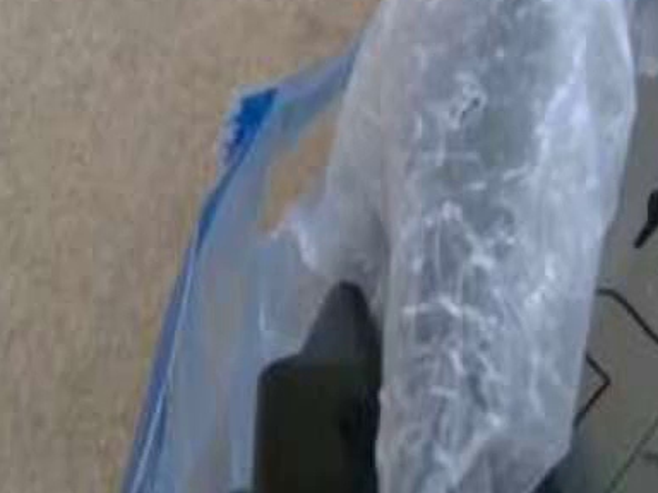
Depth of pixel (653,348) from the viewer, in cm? The depth is 25 centimeters.
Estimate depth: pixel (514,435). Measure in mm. That's 96 millimeters.
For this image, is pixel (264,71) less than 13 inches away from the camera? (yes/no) no
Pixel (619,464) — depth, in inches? Pixel (619,464) sits about 11 inches away.
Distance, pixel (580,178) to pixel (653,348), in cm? Straight line: 17 centimeters.
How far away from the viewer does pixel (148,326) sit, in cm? Approximately 40 centimeters.
